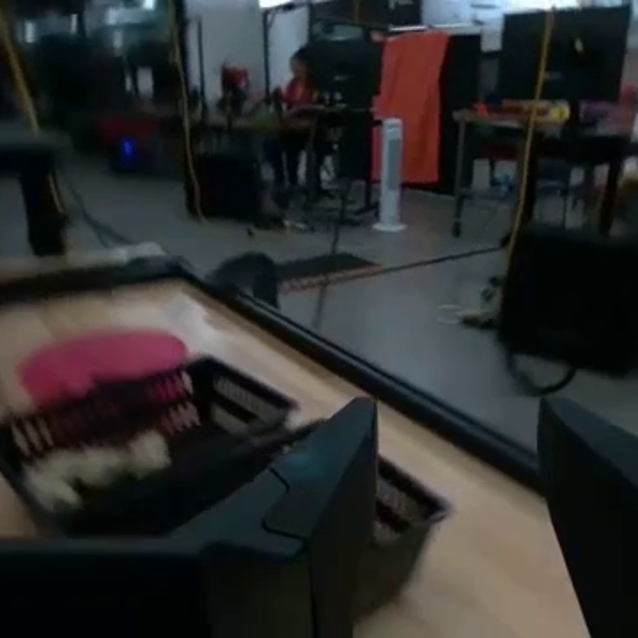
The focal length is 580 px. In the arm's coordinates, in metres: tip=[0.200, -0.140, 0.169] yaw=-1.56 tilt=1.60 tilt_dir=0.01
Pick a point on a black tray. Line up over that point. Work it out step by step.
Black tray: pixel (215, 413)
Where the gripper would land: below the image
Error right in the image: about -0.144 m
Error up in the image: about 0.286 m
Image right, in the arm's axes = (cos(yaw), sin(yaw)) = (cos(-1.56), sin(-1.56)) = (0.011, -1.000)
Image up, in the arm's axes = (-sin(yaw), cos(yaw)) = (1.000, 0.011)
Move = error right * image right + error up * image up = -0.144 * (0.011, -1.000) + 0.286 * (1.000, 0.011) = (0.284, 0.147) m
Goal = tip + move = (0.200, -0.140) + (0.284, 0.147) = (0.484, 0.007) m
Distance to move = sqrt(0.284^2 + 0.147^2) = 0.320 m
Lined up before the move (within 0.02 m)? 0.320 >= 0.02, so no
